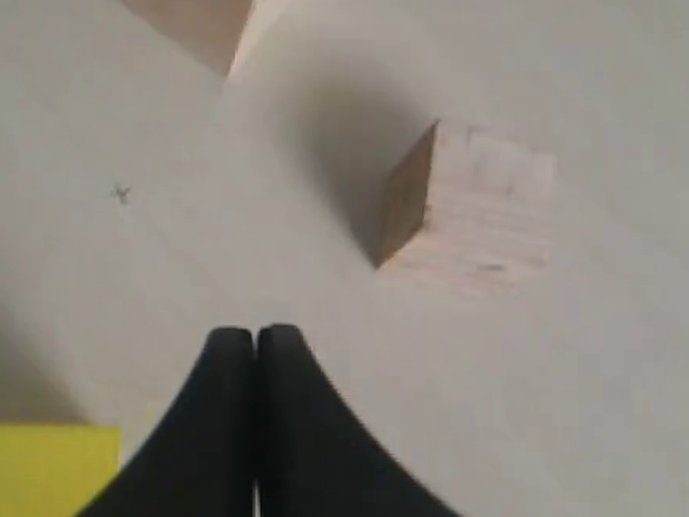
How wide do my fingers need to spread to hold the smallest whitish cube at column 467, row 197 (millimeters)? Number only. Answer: 67
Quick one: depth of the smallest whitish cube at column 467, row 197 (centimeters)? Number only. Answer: 30.3
